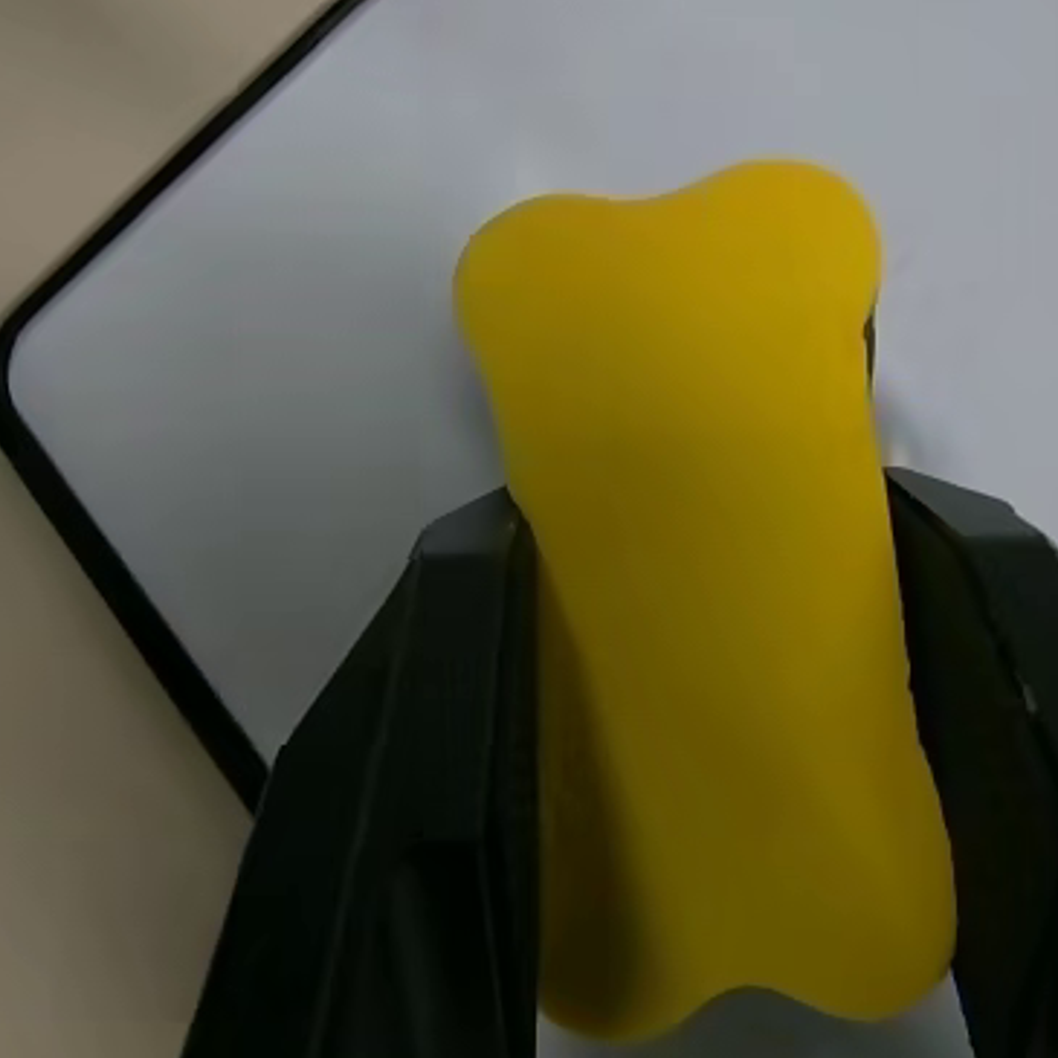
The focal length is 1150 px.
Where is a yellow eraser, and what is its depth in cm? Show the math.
Position in the image: (702, 563)
Edge pixels: (658, 196), (750, 985)
Span in the image = √((750 − 658)² + (985 − 196)²) = 794 px
True span ≈ 6.1 cm
Depth = focal length × true span / span in the image = 1150 × 6.1 / 794 = 8.8 cm
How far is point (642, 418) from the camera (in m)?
0.089
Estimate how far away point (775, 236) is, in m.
0.093
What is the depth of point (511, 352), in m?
0.093
